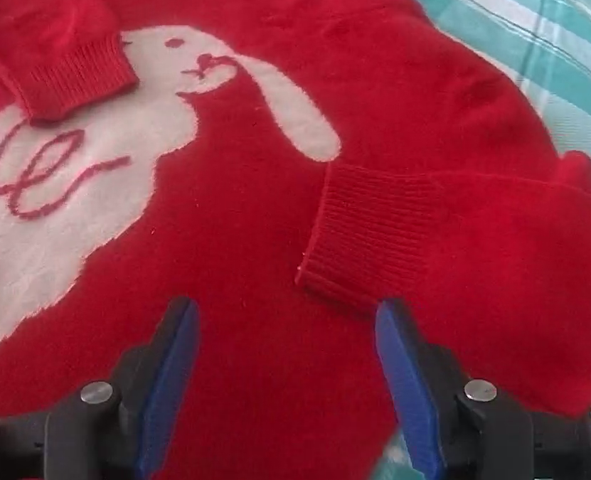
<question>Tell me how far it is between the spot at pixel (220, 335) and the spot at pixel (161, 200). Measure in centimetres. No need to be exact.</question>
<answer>6</answer>
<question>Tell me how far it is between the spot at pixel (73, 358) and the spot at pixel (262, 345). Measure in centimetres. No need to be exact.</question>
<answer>7</answer>
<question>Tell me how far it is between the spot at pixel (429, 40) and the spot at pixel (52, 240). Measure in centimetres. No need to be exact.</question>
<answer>23</answer>
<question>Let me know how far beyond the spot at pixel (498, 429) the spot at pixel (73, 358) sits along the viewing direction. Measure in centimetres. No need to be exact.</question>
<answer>7</answer>
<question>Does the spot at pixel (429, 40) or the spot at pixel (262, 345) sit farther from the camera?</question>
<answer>spot at pixel (429, 40)</answer>
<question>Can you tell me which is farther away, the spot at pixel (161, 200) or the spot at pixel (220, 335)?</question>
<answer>spot at pixel (161, 200)</answer>
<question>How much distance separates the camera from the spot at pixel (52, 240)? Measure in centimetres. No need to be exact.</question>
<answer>16</answer>
